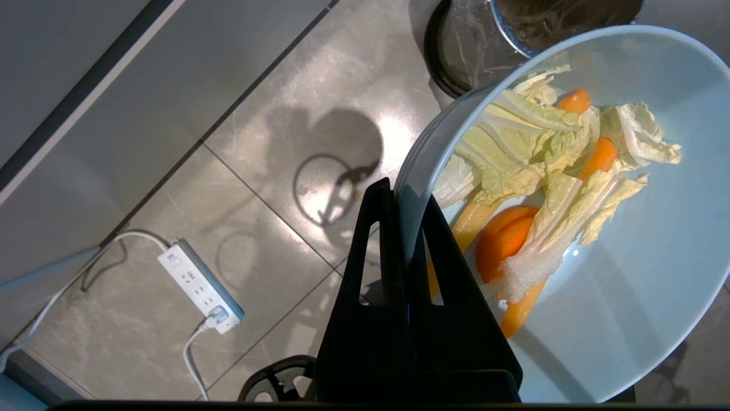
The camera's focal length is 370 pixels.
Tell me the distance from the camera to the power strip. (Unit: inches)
29.6 in
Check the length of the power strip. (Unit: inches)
8.3 in
